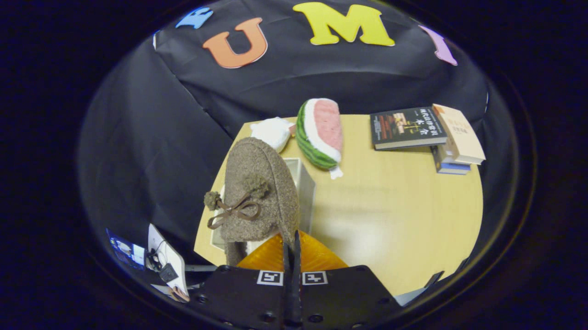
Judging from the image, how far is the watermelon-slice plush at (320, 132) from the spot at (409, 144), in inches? 11.3
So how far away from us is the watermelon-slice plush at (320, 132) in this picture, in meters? 0.400
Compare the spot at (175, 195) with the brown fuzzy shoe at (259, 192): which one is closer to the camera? brown fuzzy shoe at (259, 192)
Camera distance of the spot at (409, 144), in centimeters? 35.4
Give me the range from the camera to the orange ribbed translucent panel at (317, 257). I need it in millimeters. 89
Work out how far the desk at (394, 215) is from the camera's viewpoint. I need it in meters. 0.316
